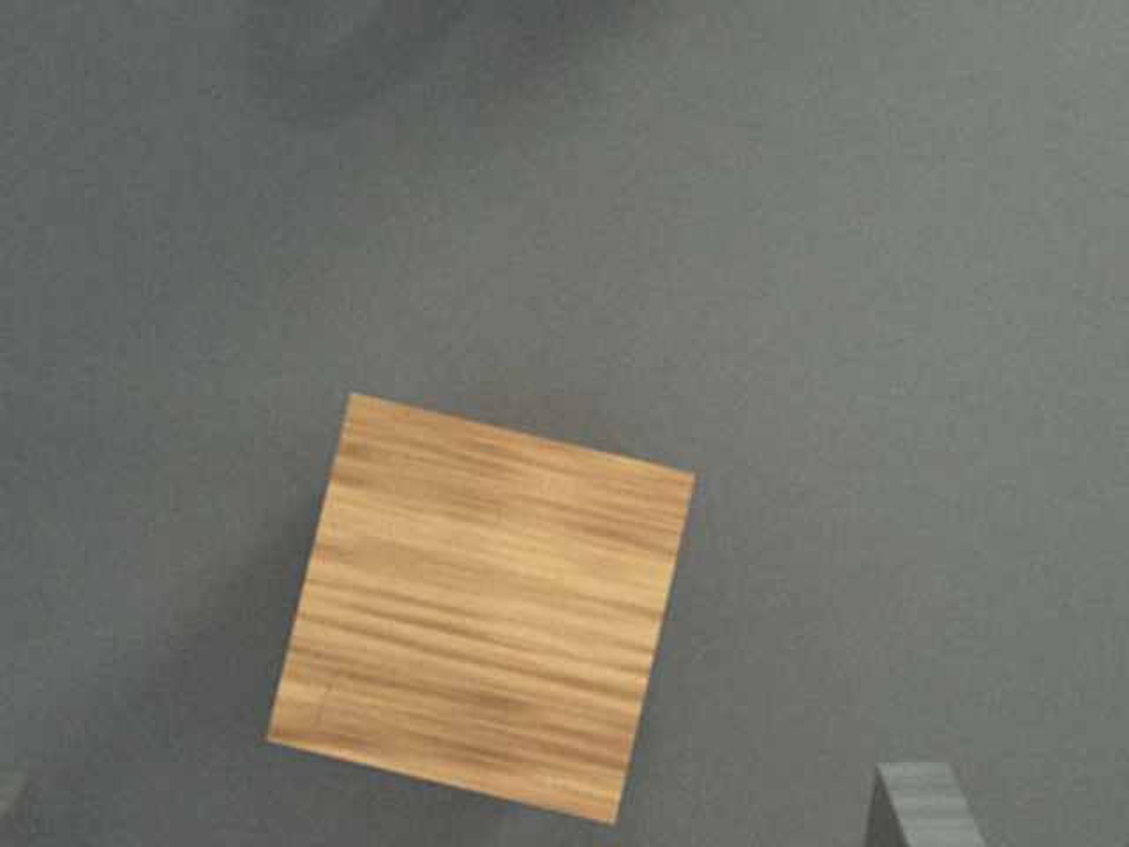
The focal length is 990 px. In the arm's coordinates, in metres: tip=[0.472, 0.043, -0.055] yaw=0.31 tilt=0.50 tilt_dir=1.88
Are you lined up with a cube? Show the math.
Cube: at (482, 607)
Where the gripper would land: (477, 750)
Offset right in the image ≈ 0.000 m
Offset up in the image ≈ 0.015 m
Image right, in the arm's axes = (cos(yaw), sin(yaw)) = (cos(0.31), sin(0.31)) = (0.952, 0.305)
Image up, in the arm's axes = (-sin(yaw), cos(yaw)) = (-0.305, 0.952)
Move = offset right × image right + offset up × image up = 0.000 × (0.952, 0.305) + 0.015 × (-0.305, 0.952) = (-0.005, 0.014) m
Goal = tip + move = (0.472, 0.043) + (-0.005, 0.014) = (0.467, 0.057) m
Distance to move = √((-0.005)² + 0.014²) = 0.015 m
Lined up (within 0.02 m)? 0.015 < 0.02, so yes
